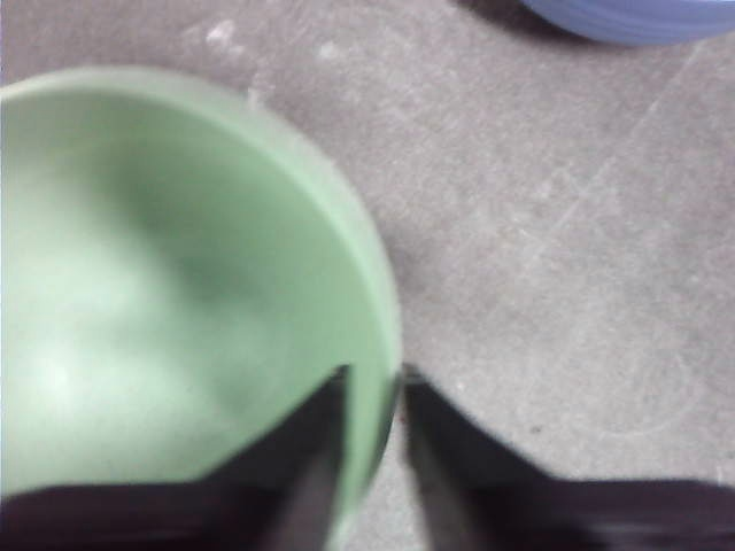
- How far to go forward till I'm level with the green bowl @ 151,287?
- 6.1 cm
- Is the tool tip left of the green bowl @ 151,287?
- no
